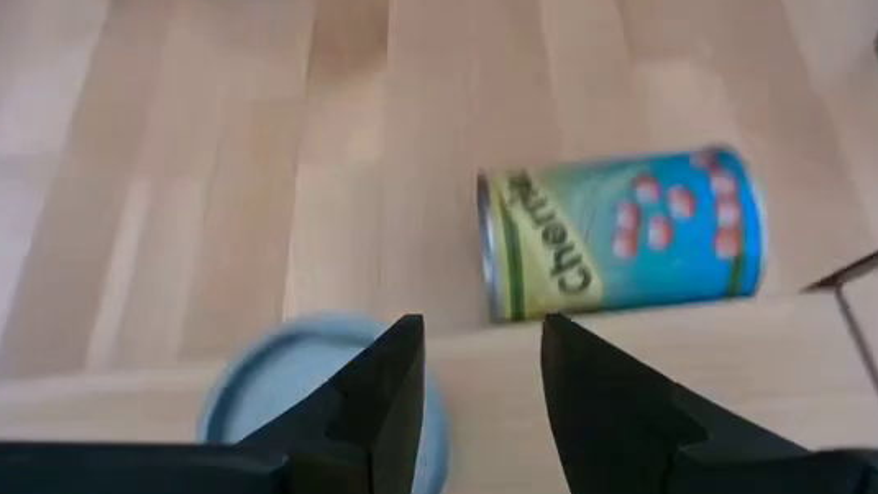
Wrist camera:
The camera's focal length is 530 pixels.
Q1. Is the can at (629, 233) small enough across to fit a 0.028 m opening?
A1. Nope.

Q2. Please estimate the real-world length of the can at (629, 233), taking its longest visible dimension. Roughly is fine.
A2. 0.10 m.

